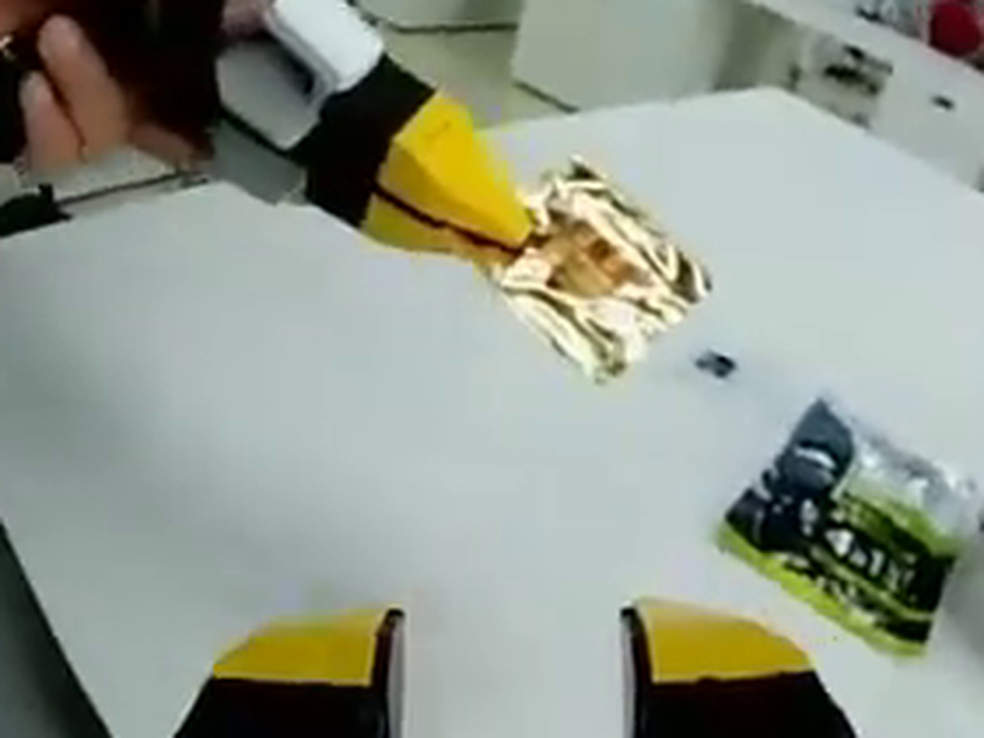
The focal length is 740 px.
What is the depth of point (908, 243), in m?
0.699
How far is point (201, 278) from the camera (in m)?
0.402
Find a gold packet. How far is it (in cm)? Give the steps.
Location: (597, 281)
Opposite edges: (530, 216), (657, 335)
Apparent size = √((657 - 530)² + (335 - 216)²) = 174 px
Physical size ≈ 5.3 cm
Distance from the camera = focal length · physical size / apparent size = 740 · 5.3 / 174 = 22.5 cm
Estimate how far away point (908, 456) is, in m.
0.393
